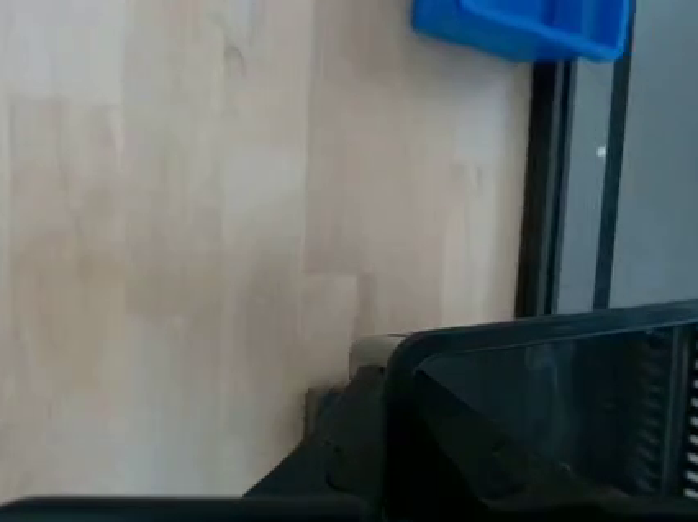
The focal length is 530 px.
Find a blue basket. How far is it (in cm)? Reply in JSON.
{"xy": [521, 30], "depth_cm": 26.1}
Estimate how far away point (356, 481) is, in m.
0.061
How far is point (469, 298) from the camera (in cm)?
34.4
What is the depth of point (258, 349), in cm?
28.7
